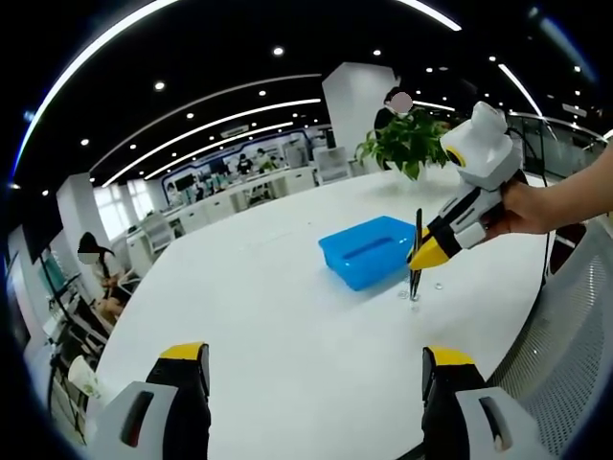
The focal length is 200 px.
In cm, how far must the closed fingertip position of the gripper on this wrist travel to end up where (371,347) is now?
13.1

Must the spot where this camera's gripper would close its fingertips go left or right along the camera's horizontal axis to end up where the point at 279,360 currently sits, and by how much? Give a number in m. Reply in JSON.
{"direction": "left", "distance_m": 0.052}

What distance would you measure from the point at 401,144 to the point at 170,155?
230.51 inches

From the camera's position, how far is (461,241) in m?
0.17

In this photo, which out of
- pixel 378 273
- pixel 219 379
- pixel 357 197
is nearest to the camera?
pixel 219 379

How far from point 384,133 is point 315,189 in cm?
55.1

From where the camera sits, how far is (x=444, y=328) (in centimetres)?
20.4

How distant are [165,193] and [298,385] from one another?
6304mm

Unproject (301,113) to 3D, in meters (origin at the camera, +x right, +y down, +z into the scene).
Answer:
(-0.422, -3.457, 4.331)

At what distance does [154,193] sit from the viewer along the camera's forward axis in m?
4.18

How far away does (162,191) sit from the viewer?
4.40 metres

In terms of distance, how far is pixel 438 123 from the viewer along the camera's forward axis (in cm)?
52.5

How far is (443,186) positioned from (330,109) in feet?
10.91

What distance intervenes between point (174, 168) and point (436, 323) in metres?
6.13

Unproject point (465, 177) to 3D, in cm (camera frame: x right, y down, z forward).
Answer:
(17.0, -8.2, 17.7)

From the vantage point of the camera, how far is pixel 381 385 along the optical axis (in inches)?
6.61

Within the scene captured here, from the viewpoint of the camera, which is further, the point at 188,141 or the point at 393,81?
the point at 188,141

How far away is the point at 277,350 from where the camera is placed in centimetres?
24.0

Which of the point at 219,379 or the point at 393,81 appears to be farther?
the point at 393,81

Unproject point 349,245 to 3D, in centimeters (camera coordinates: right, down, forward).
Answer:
(6.3, -0.6, 40.2)

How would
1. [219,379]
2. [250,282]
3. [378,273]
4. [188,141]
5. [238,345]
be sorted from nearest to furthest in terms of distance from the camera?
[219,379] → [238,345] → [378,273] → [250,282] → [188,141]

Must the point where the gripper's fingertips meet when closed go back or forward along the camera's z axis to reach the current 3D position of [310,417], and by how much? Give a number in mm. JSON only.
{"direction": "forward", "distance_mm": 36}

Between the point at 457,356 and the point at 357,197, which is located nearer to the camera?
the point at 457,356

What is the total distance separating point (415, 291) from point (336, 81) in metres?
3.81

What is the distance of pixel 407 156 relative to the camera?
0.62 m

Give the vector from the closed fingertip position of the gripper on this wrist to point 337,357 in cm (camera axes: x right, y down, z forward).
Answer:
(2.0, 7.1, 9.9)

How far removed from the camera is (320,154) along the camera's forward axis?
2635 millimetres
